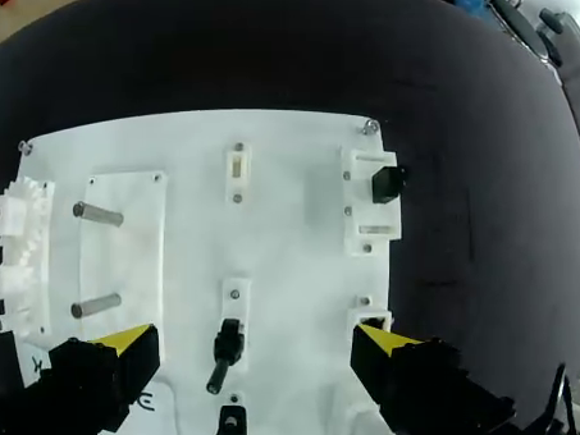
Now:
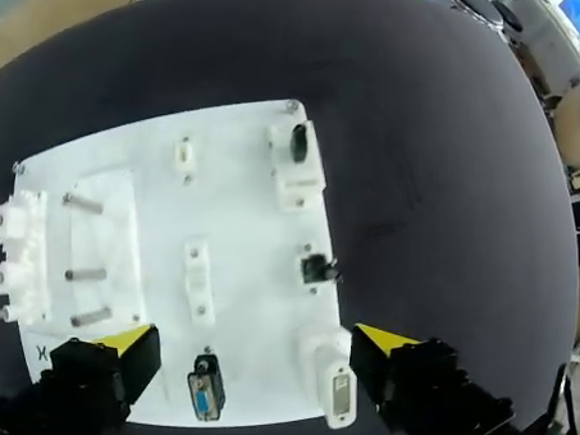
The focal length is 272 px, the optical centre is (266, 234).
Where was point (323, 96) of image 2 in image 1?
[401, 121]
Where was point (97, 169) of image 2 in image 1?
[120, 165]
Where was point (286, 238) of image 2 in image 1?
[343, 286]
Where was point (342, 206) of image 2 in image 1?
[405, 255]
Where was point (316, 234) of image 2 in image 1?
[376, 287]
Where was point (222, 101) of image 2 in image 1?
[284, 105]
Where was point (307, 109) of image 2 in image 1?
[383, 134]
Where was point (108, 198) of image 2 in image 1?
[131, 206]
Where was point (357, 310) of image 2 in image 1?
hidden
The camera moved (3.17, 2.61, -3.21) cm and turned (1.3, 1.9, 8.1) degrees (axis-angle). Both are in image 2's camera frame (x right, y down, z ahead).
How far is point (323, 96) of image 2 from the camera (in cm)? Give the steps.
In image 1: (401, 121)
Lens distortion: too large to triangulate
Depth by eye ~ 21.0 cm
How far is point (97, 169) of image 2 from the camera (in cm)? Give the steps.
In image 1: (120, 165)
Lens distortion: too large to triangulate
Depth by eye ~ 19.0 cm
